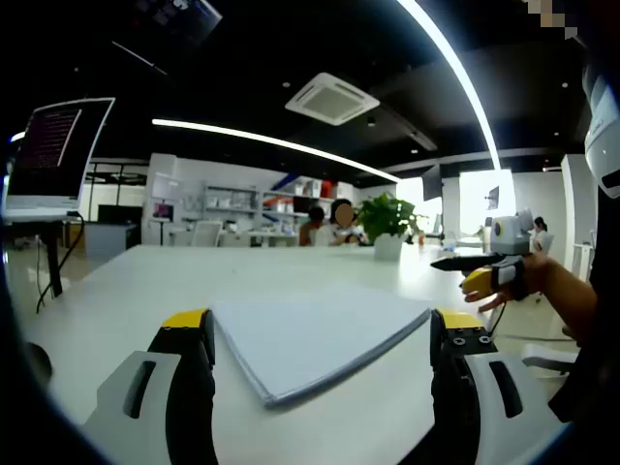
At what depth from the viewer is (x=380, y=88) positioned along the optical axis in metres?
2.209

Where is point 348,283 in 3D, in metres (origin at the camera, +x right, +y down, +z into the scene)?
(0.074, 0.148, 0.518)

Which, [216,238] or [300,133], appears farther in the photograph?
[300,133]

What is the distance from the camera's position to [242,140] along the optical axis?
13.629ft

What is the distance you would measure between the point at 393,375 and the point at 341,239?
5.810ft

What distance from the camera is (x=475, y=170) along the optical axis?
4289 mm

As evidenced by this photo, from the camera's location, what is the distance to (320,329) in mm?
239

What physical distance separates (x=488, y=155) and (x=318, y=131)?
404.7 cm

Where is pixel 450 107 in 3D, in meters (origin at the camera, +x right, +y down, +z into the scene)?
(2.046, -1.864, 2.311)

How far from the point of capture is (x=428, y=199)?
85.71 inches

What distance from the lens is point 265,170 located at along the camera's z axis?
5590 millimetres

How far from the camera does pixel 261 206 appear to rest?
5320 millimetres

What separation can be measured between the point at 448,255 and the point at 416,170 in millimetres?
5499

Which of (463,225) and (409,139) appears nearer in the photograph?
(409,139)

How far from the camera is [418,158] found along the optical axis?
186.94 inches

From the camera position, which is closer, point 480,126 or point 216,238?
point 216,238

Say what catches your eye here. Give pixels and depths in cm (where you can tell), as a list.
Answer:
- white table (145,281)
- potted plant (386,225): 91.7 cm

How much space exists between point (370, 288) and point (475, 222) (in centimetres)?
552.3
